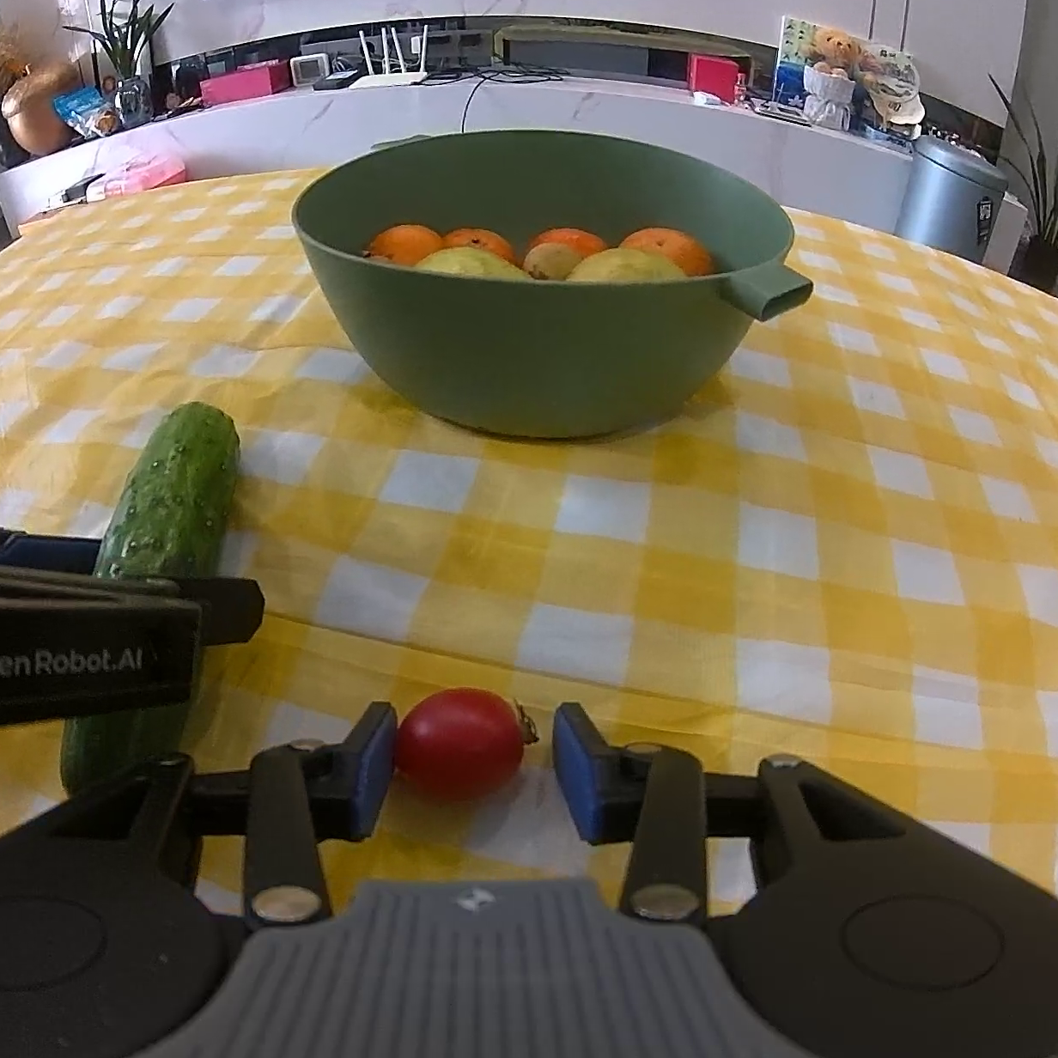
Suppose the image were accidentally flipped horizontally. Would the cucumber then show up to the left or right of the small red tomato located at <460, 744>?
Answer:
right
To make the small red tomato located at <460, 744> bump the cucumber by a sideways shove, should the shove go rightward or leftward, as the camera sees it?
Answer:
leftward
